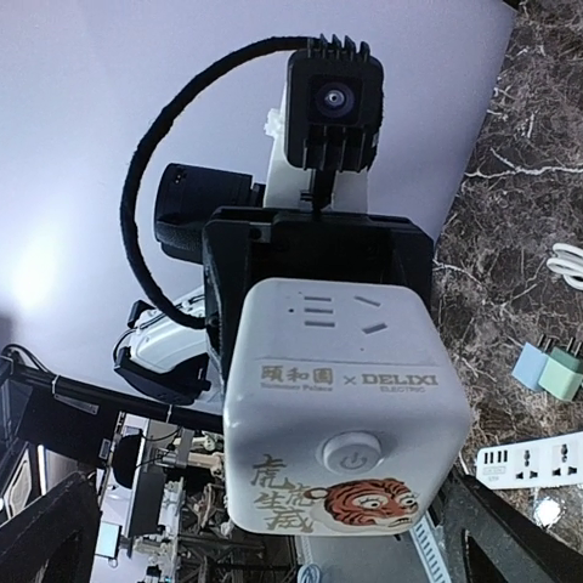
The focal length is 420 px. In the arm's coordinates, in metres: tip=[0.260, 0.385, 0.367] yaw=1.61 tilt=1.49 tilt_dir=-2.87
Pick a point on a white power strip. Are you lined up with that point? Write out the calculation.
White power strip: pixel (565, 460)
Where the gripper would land if it went straight down: (279, 504)
Offset right in the image ≈ -0.110 m, ignoring height (the point only appears right of the landing spot because of the viewpoint)
Offset up in the image ≈ 0.093 m
Image right, in the arm's axes = (cos(yaw), sin(yaw)) = (cos(1.61), sin(1.61)) = (-0.039, 0.999)
Image up, in the arm's axes = (-sin(yaw), cos(yaw)) = (-0.999, -0.039)
Move = offset right × image right + offset up × image up = -0.110 × (-0.039, 0.999) + 0.093 × (-0.999, -0.039) = (-0.089, -0.114) m
Target = tip + move = (0.260, 0.385) + (-0.089, -0.114) = (0.171, 0.271) m
Distance to move = √((-0.089)² + (-0.114)²) = 0.145 m
Lined up (within 0.02 m)? 0.145 ≥ 0.02, so no
